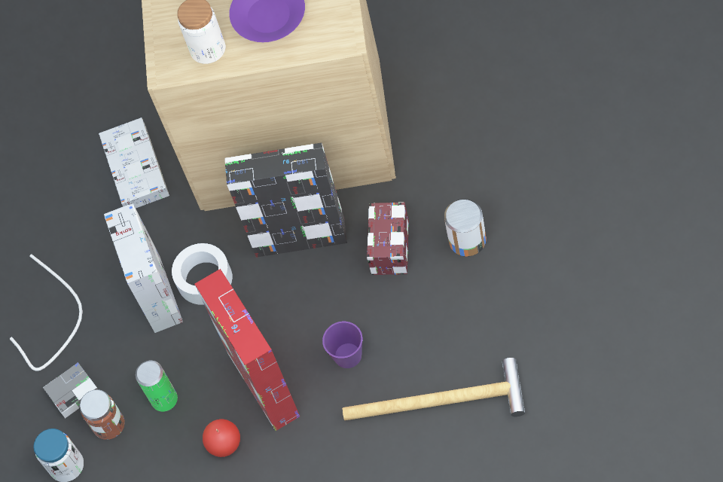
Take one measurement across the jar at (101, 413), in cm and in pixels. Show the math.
Actual size ≈ 6.3 cm
Endpoints: (87, 423), (115, 405)
Size in the image = sqrt((115 - 87)^2 + (423 - 405)^2) = 33 px
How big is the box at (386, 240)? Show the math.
Actual size ≈ 14.0 cm
Endpoints: (386, 274), (388, 202)
Size in the image = sqrt((388 - 386)^2 + (274 - 202)^2) = 72 px
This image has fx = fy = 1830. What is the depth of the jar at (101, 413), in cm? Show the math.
Depth = focal length * actual size / size in the image = 1830 * 6.3 / 33 = 349.4 cm
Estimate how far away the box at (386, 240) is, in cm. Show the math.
Depth = focal length * actual size / size in the image = 1830 * 14.0 / 72 = 355.8 cm
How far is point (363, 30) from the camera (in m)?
3.326
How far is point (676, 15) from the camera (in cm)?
380.3
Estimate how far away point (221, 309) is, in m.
3.269
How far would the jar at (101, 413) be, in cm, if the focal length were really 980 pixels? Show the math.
Depth = focal length * actual size / size in the image = 980 * 6.3 / 33 = 187.1 cm
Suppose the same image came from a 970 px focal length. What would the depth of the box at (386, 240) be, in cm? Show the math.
Depth = focal length * actual size / size in the image = 970 * 14.0 / 72 = 188.6 cm
